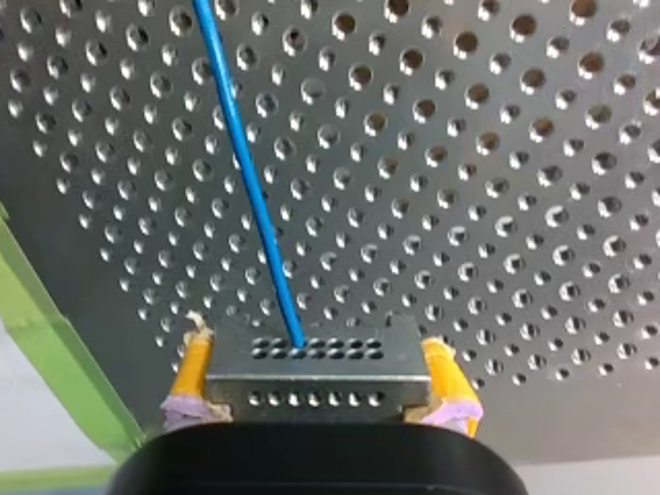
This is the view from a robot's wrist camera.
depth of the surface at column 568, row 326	29.5 cm.
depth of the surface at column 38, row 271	32.4 cm.
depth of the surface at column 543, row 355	30.4 cm.
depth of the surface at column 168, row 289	31.7 cm.
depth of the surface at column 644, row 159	24.4 cm.
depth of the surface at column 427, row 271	28.7 cm.
